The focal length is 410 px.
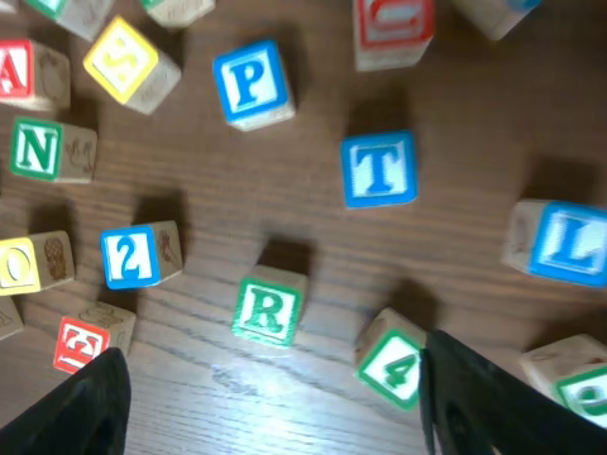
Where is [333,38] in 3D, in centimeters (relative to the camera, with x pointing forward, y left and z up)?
(20.8, -1.5, 9.5)

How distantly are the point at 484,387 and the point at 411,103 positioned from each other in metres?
0.16

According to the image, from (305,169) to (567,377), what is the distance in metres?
0.15

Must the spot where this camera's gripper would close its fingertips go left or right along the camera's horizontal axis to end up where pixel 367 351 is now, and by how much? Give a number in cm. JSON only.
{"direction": "right", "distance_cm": 3.8}

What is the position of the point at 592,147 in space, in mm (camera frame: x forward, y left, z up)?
(201, -133, 37)

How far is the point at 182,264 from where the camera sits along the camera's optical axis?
22.6 cm

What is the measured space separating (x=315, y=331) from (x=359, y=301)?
2.9cm

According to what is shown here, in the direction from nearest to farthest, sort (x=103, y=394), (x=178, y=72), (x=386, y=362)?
(x=103, y=394)
(x=386, y=362)
(x=178, y=72)

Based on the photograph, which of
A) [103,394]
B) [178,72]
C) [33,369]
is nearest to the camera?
[103,394]

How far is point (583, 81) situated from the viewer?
0.652ft

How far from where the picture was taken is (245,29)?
212 millimetres

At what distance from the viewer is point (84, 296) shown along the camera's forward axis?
0.774 ft

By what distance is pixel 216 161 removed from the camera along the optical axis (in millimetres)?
220

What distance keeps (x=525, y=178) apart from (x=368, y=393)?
0.13 meters

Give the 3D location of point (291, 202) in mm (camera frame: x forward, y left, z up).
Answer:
(218, 7, 13)

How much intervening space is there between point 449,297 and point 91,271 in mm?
201

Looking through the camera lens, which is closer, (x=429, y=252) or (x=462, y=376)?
(x=462, y=376)

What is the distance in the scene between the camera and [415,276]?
8.46 inches

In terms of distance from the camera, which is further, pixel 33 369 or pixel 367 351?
pixel 33 369

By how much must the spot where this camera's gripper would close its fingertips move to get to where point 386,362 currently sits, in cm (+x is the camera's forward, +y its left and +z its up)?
(9.5, -4.6, -2.7)

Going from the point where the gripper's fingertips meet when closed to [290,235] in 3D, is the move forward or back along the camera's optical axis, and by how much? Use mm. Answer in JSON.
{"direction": "forward", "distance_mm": 125}

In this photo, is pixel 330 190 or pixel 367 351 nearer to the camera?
pixel 367 351

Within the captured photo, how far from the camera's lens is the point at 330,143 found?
0.698 ft

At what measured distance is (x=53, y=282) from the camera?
21.6 cm

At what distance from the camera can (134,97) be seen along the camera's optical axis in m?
0.19

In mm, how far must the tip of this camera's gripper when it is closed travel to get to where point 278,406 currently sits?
150

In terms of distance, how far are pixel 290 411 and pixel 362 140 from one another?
0.498ft
